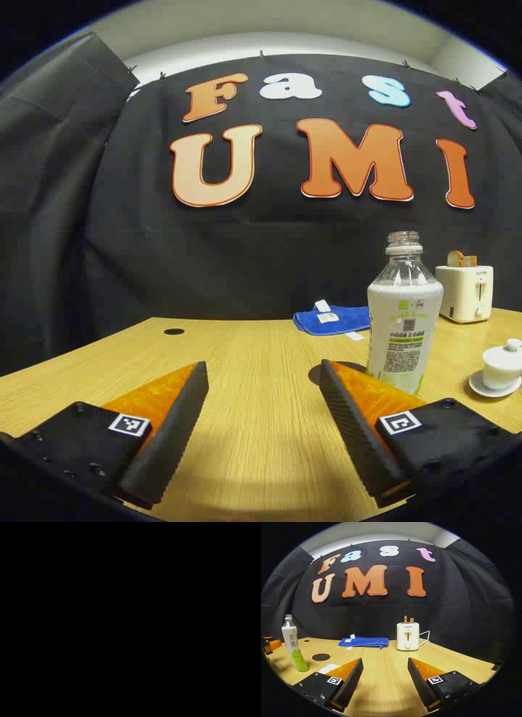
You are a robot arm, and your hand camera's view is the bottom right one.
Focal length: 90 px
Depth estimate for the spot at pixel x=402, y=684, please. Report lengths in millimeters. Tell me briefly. The camera is separated from the spot at pixel x=402, y=684 by 171 mm.
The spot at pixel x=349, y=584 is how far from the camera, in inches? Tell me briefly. In camera coordinates, the spot at pixel x=349, y=584 has a depth of 24.0 in.
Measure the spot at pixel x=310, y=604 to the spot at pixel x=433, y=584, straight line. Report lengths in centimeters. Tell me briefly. Going straight from the spot at pixel x=310, y=604 to the spot at pixel x=433, y=584 covers 122.4 cm.
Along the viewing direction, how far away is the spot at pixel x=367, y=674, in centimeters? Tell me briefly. Looking through the camera, the spot at pixel x=367, y=674 is about 21.7 cm away.
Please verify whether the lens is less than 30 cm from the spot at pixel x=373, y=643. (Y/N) N
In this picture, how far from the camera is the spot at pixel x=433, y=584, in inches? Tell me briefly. The spot at pixel x=433, y=584 sits 27.3 in from the camera.
